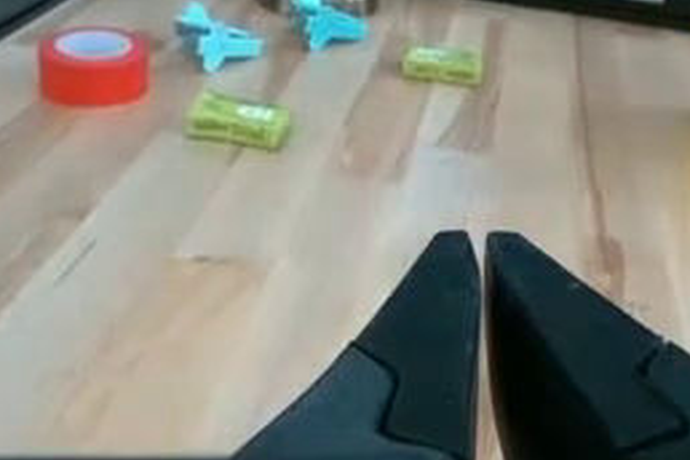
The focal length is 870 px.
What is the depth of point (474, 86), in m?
0.57
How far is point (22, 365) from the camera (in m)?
0.30
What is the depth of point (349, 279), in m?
0.37
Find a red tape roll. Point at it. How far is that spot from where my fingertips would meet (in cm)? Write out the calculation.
Where the fingertips would meet: at (495, 278), depth ~ 10.9 cm
Red tape roll: at (92, 60), depth ~ 48.1 cm
Ahead = object depth - fingertip depth = 48.1 - 10.9 = 37.2 cm
Right of the fingertips ~ -18.7 cm
Down from the fingertips ~ -5.7 cm
Distance = sqrt(ahead**2 + right**2 + down**2) = sqrt(37.2**2 + (-18.7)**2 + (-5.7)**2) = 42.0 cm
